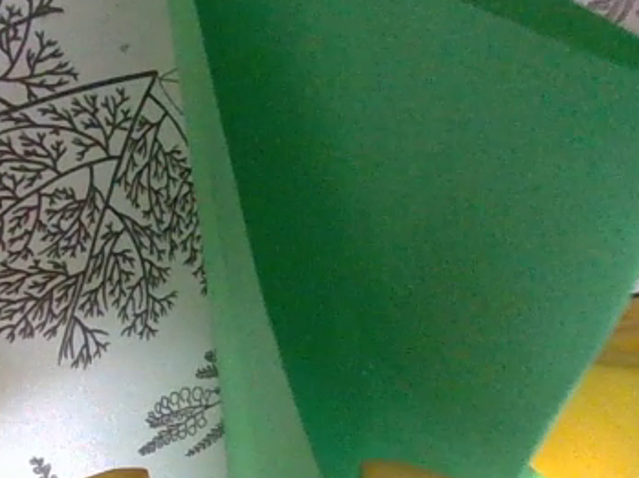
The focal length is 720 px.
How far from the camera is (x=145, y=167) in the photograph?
113 mm

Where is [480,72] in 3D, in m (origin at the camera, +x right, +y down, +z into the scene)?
(0.022, -0.023, 0.100)

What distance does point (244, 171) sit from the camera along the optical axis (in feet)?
0.386

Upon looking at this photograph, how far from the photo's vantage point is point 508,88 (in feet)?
0.324

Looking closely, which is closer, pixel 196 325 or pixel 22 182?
pixel 22 182

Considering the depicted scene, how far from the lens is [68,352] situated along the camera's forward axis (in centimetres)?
10.9

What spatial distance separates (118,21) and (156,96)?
1.3 cm

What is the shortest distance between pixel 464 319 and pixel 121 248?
54mm

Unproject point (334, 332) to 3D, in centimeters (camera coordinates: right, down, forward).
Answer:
(0.2, 1.5, 11.8)

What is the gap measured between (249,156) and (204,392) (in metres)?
0.045

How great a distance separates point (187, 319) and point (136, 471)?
4.0 centimetres

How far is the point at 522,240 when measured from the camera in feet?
0.334

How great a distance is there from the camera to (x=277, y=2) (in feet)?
0.356

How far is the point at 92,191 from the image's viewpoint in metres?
0.107

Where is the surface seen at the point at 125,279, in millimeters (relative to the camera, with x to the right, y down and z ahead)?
(-32, 7, 114)

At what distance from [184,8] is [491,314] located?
64 mm

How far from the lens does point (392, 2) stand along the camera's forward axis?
0.337 feet

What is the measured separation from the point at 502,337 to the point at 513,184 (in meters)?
0.022

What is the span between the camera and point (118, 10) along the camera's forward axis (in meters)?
0.105
